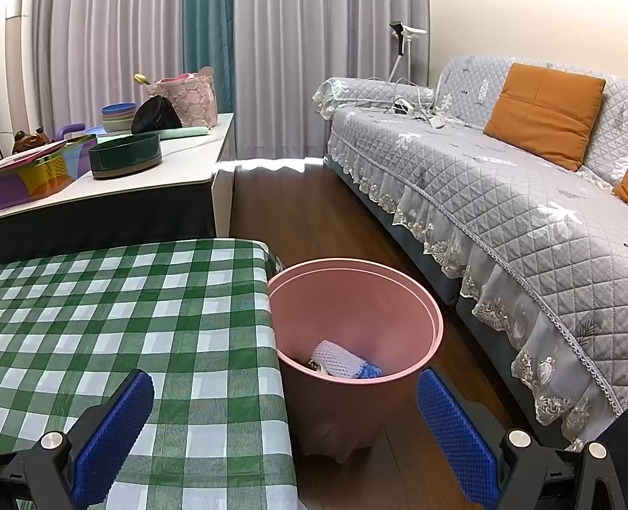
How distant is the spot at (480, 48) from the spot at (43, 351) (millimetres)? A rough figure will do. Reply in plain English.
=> The straight-line distance between the spot at (43, 351) and the spot at (480, 48) is 2192mm.
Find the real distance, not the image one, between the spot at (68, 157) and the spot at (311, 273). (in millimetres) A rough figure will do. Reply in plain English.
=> The vector from the spot at (68, 157) to the spot at (311, 273) has a length of 513mm.
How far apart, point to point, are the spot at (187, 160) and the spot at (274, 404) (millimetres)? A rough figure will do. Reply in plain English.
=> Straight-line distance, the spot at (187, 160) to the spot at (274, 404): 488mm.
